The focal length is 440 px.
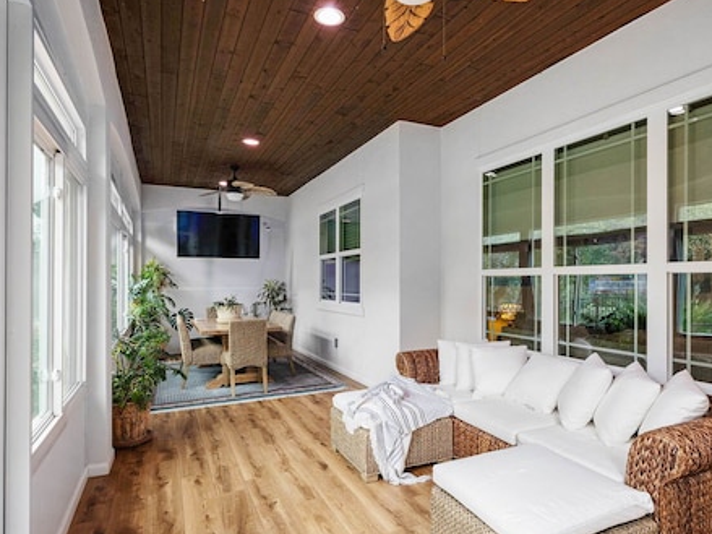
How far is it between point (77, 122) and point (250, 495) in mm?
2582

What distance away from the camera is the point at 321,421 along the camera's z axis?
4.19m

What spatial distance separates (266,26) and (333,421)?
285 cm

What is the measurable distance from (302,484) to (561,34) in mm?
3480

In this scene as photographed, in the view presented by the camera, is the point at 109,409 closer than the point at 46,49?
No

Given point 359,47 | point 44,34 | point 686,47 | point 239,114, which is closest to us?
point 44,34

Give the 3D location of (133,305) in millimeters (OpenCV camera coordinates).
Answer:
(-2424, 432, 4953)

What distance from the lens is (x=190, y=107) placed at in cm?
437

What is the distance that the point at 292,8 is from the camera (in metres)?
2.69

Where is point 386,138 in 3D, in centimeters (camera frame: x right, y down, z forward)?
(35, -141, 486)

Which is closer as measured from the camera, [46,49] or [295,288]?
[46,49]

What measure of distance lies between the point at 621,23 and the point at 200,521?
399cm

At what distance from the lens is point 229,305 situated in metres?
6.36

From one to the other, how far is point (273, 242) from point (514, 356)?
623cm

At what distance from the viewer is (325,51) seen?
126 inches

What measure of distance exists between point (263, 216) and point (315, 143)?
354cm

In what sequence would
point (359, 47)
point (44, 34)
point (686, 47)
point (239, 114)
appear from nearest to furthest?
point (44, 34)
point (686, 47)
point (359, 47)
point (239, 114)

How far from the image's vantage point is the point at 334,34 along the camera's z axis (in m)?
2.97

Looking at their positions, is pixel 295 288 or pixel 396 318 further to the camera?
pixel 295 288

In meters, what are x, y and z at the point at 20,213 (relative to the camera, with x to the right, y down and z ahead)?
(-1.25, -0.20, 1.71)

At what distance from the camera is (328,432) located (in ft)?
12.8

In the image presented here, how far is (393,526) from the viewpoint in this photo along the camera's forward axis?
2.40 meters

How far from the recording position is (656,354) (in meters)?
2.63
